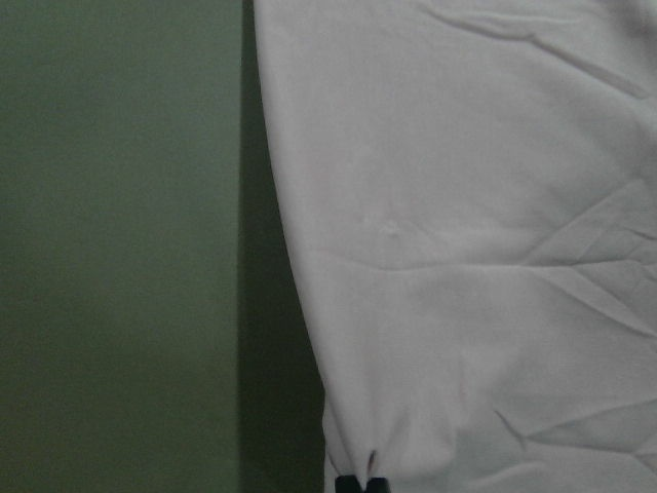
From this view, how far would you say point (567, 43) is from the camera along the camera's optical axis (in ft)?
1.03

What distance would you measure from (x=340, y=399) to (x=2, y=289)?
17.1 centimetres

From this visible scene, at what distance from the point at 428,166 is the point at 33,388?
0.23 metres

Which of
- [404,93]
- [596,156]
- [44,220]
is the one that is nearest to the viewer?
[44,220]

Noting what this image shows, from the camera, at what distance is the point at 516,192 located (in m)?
0.29

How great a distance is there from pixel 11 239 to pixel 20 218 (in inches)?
0.43

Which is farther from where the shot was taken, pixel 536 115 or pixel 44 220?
pixel 536 115

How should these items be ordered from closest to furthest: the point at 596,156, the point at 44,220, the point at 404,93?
the point at 44,220 < the point at 404,93 < the point at 596,156

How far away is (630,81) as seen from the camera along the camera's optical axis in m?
0.32

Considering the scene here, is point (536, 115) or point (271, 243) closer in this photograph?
point (271, 243)

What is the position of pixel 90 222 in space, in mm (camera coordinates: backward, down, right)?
(-236, -13, -118)

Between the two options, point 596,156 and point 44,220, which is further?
point 596,156

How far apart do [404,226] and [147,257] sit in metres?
0.14

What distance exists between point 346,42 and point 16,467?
0.900ft

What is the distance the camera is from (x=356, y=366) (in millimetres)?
178

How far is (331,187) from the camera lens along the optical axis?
256 mm

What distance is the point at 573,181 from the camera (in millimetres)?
300

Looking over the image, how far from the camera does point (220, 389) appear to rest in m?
0.24

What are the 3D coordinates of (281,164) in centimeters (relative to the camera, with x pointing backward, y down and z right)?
(-24.8, -4.4, -2.5)

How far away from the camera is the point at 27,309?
22.5 centimetres

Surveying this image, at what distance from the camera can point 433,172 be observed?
0.28 m

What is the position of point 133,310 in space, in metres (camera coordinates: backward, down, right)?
(-0.237, 0.031, -0.097)

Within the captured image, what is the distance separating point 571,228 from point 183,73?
24.4 centimetres
